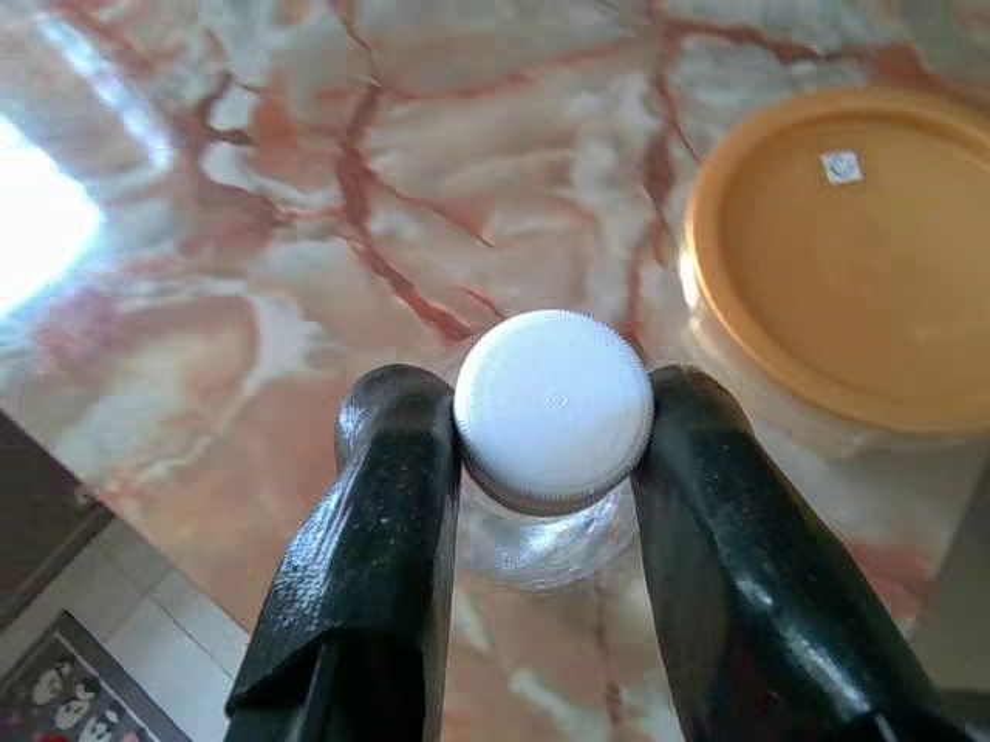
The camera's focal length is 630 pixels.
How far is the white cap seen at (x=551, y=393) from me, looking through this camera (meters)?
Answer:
Approximately 0.087 m
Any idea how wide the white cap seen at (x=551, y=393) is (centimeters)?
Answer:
Approximately 2.7 cm
